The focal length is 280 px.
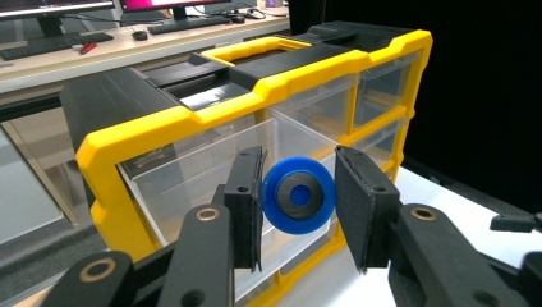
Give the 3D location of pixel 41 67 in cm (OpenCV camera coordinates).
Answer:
(-86.5, -32.5, 104.1)

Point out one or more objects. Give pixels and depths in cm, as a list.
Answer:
- blue disc (297, 195): 10.7 cm
- open drawer (211, 173): 20.9 cm

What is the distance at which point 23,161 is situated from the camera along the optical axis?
1.10 m

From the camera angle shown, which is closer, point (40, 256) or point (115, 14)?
point (40, 256)

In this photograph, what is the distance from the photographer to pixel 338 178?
3.94 inches

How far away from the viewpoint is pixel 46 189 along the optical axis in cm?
117.7

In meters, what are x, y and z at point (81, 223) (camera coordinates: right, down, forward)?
(-0.878, 0.329, 1.279)

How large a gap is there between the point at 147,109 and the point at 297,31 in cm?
149.4

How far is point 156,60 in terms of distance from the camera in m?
1.27

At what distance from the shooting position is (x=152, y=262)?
0.217 feet

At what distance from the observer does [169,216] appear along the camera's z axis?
0.20 m

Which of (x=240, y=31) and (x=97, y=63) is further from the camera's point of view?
(x=240, y=31)

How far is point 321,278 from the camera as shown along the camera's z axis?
405 mm

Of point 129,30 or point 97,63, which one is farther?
point 129,30

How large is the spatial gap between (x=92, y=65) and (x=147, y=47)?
24.1 cm

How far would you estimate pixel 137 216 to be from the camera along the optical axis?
19.2 cm

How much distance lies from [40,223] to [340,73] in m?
1.47

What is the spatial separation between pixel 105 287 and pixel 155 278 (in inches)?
0.65
